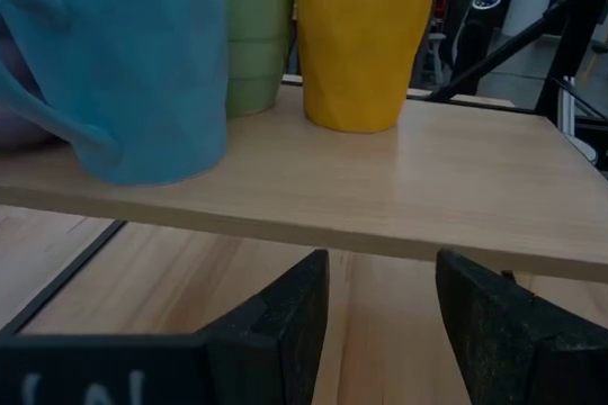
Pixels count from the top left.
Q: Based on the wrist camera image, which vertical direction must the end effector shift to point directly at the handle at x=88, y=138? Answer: up
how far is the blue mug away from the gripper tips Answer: approximately 12.8 cm
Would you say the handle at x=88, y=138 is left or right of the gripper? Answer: left
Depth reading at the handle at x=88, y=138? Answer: approximately 15.0 cm
